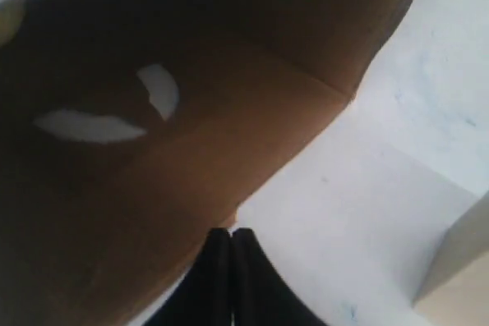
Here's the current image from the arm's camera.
Straight-line range from the fingertips to the box at (169, 193): 0.07 metres.
Measured at the fingertips, my distance to the pale wooden cube at (460, 296) is 0.09 metres.
